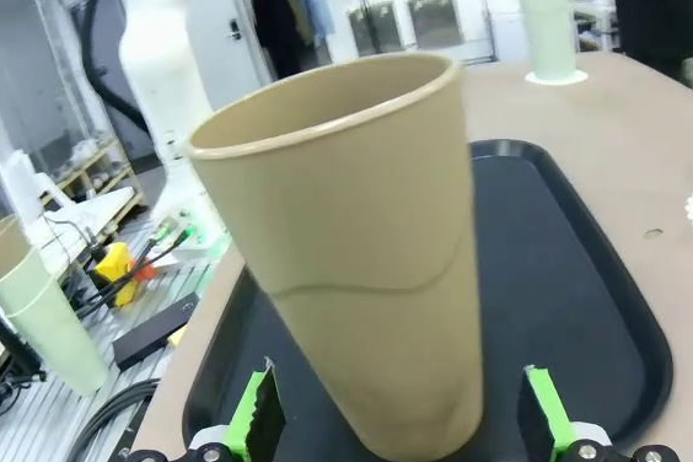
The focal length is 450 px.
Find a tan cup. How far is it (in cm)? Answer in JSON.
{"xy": [336, 171], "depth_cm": 10.0}
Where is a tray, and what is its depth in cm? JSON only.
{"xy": [565, 311], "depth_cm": 24.4}
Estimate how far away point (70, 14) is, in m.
3.27
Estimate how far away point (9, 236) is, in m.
0.37
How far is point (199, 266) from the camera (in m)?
0.67
